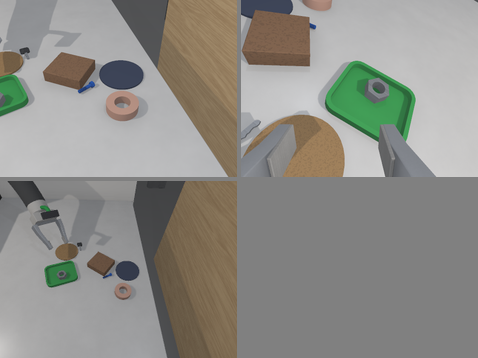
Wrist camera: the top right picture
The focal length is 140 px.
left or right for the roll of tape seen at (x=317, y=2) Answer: Left
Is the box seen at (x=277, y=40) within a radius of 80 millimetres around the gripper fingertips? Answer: No
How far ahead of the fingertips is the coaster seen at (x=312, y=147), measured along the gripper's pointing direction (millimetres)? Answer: 38 millimetres
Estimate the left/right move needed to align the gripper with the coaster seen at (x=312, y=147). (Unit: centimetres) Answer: 3.3 centimetres to the left
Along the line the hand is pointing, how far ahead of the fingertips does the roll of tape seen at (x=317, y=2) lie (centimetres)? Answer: 24.0 centimetres
